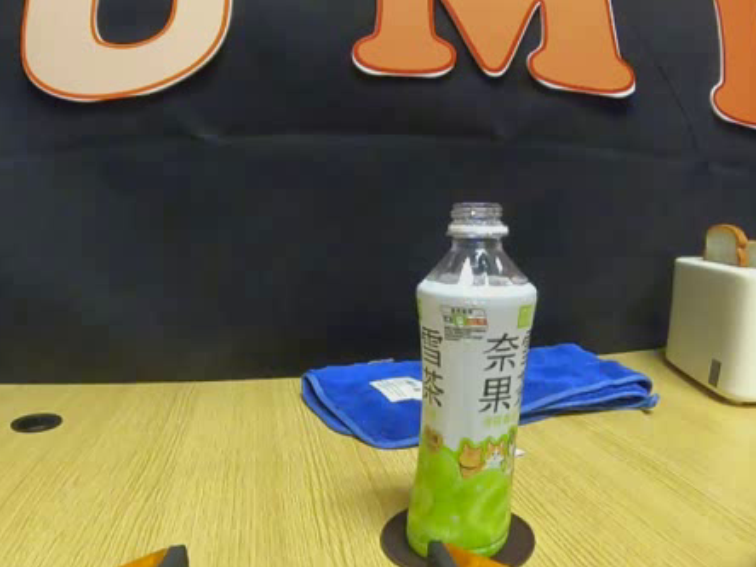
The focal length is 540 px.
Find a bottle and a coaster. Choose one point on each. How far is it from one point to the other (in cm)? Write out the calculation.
Bottle: at (472, 406), depth ≈ 25.4 cm
Coaster: at (397, 542), depth ≈ 30.5 cm
Offset in the image plane ≈ 10.9 cm
Depth offset = 30.5 - 25.4 = 5.1 cm
Straight-line distance = √(offset in the image plane² + depth offset²) = √(10.9² + 5.1²) = 12.0 cm
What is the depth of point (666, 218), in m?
0.590
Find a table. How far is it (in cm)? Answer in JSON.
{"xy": [164, 499], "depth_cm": 36.3}
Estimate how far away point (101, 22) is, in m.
0.504
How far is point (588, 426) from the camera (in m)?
0.449
